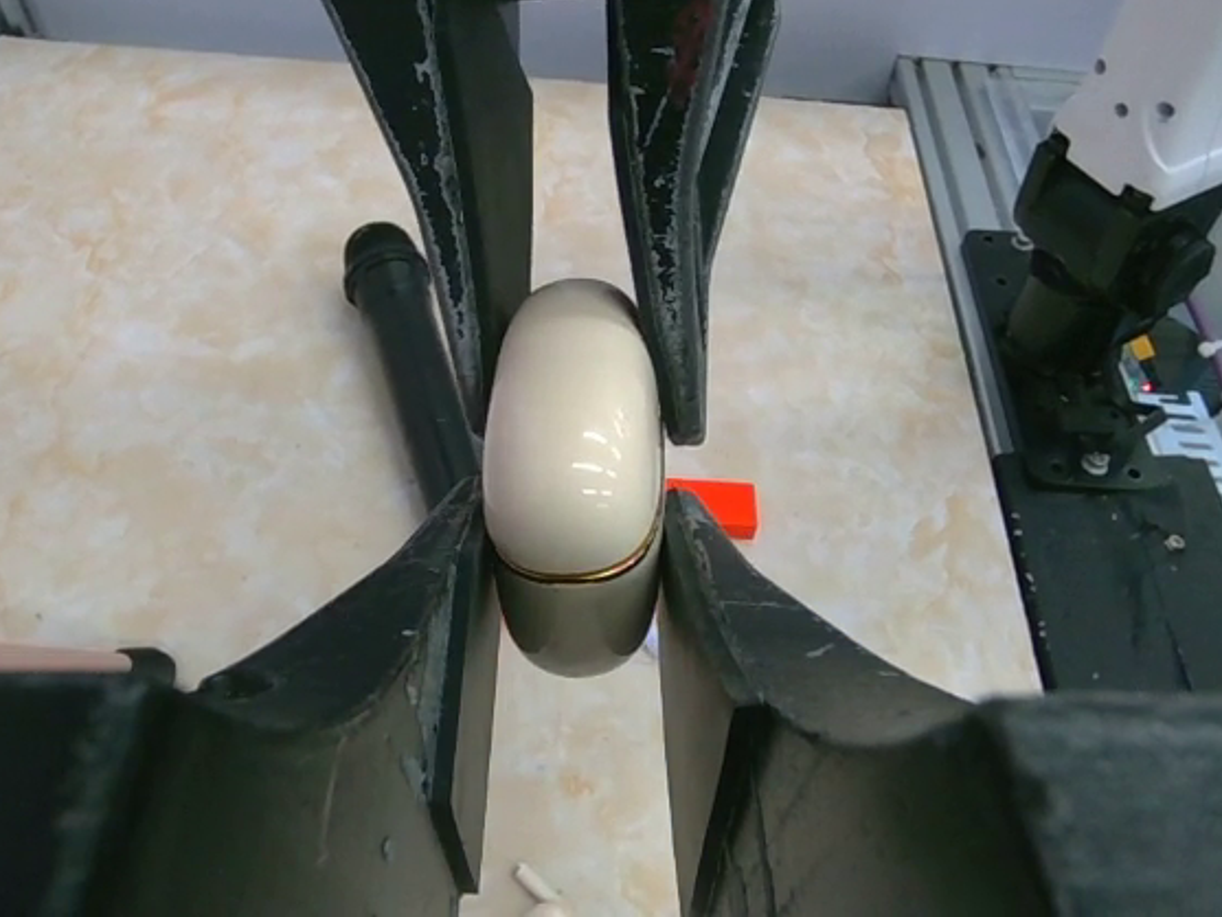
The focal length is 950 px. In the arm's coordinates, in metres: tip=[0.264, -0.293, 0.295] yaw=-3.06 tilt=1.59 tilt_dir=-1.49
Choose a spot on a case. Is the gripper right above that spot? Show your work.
Case: at (575, 439)
Spot straight below the gripper: (574, 513)
Error right in the picture ~ 0.000 m
Error up in the picture ~ -0.012 m, ignoring height (the point only appears above the landing spot because of the viewpoint)
Picture right, in the arm's axes = (cos(yaw), sin(yaw)) = (cos(-3.06), sin(-3.06)) = (-0.997, -0.082)
Picture up, in the arm's axes = (-sin(yaw), cos(yaw)) = (0.082, -0.997)
Move = error right * picture right + error up * picture up = 0.000 * (-0.997, -0.082) + (-0.012) * (0.082, -0.997) = (-0.001, 0.012) m
Goal = tip + move = (0.264, -0.293) + (-0.001, 0.012) = (0.263, -0.281) m
Distance to move = sqrt((-0.001)**2 + 0.012**2) = 0.012 m
Lined up (within 0.02 m)? 0.012 < 0.02, so yes
